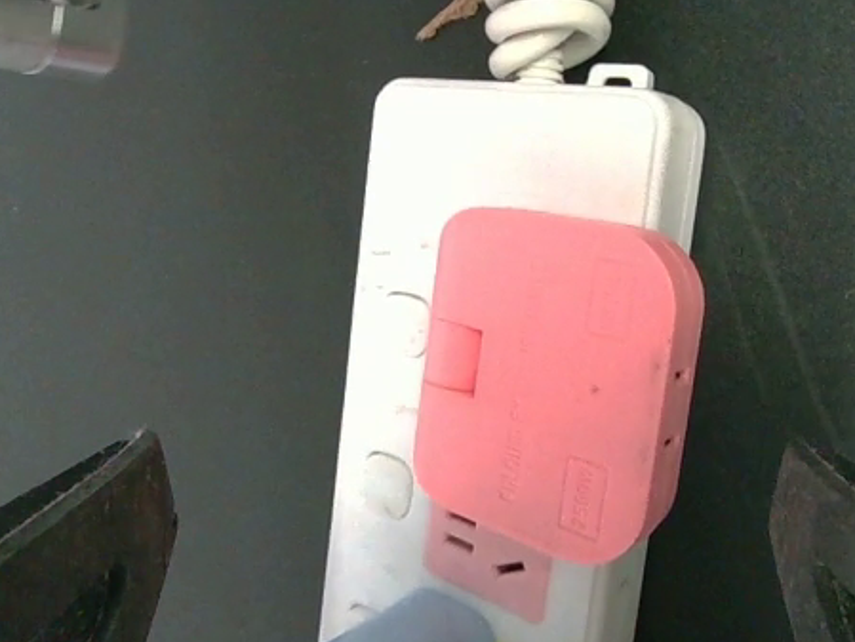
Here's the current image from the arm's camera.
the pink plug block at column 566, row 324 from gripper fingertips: 5.1 cm
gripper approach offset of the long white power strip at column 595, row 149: 7.7 cm
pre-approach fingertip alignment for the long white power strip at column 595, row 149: 2.5 cm to the right, 1.9 cm up
